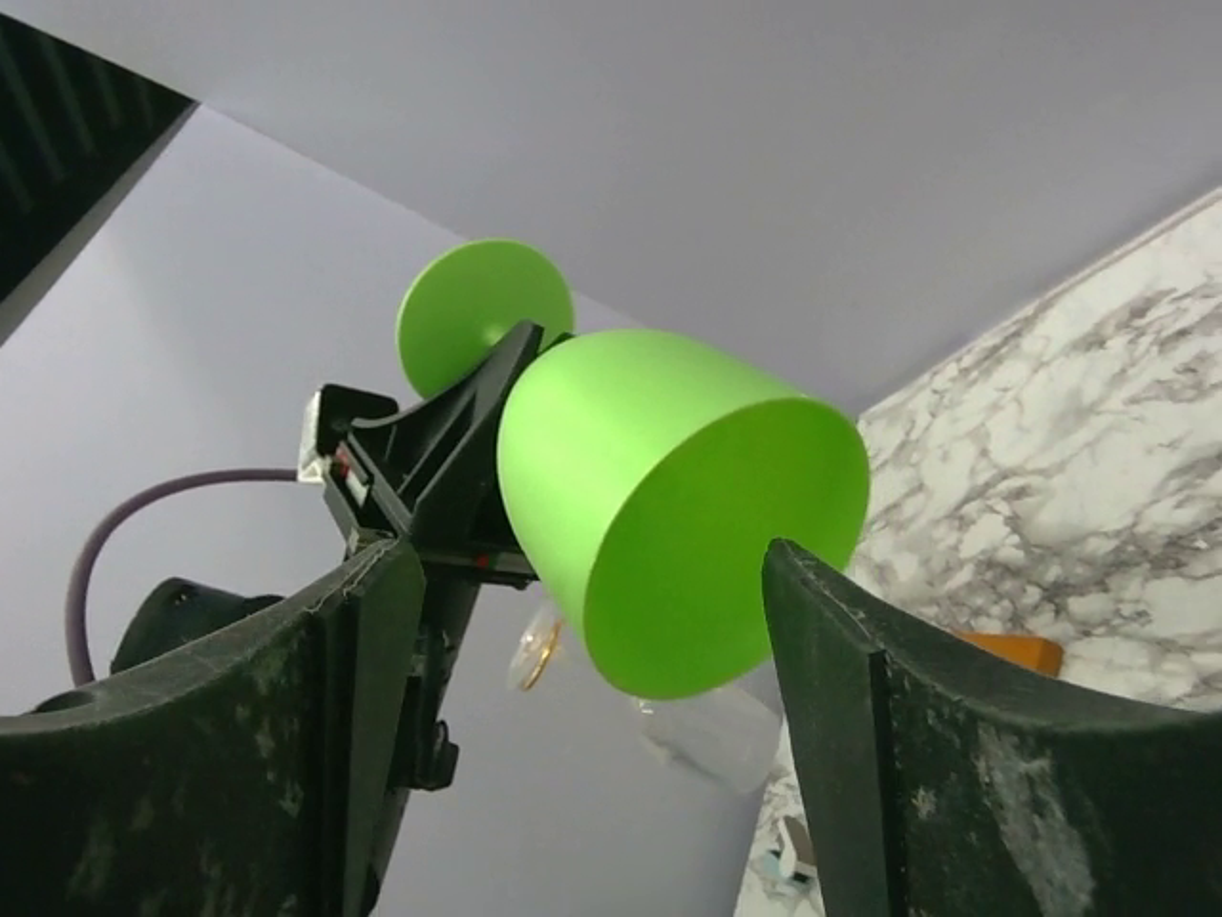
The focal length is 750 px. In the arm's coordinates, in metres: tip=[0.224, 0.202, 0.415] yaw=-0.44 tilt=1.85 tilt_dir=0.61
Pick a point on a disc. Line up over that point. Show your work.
Disc: pixel (489, 285)
Spot straight below the gripper: (594, 565)
Offset right in the image ≈ 0.020 m (measured in the arm's xy plane; from this camera angle, the point appears left of the landing spot)
Offset up in the image ≈ 0.154 m
Image right, in the arm's axes = (cos(yaw), sin(yaw)) = (cos(-0.44), sin(-0.44)) = (0.905, -0.426)
Image up, in the arm's axes = (-sin(yaw), cos(yaw)) = (0.426, 0.905)
Move = offset right × image right + offset up × image up = 0.020 × (0.905, -0.426) + 0.154 × (0.426, 0.905) = (0.084, 0.131) m
Target = tip + move = (0.224, 0.202) + (0.084, 0.131) = (0.308, 0.333) m
Distance to move = √(0.084² + 0.131²) = 0.156 m
Lined up to begin with (within 0.02 m)? 0.156 ≥ 0.02, so no
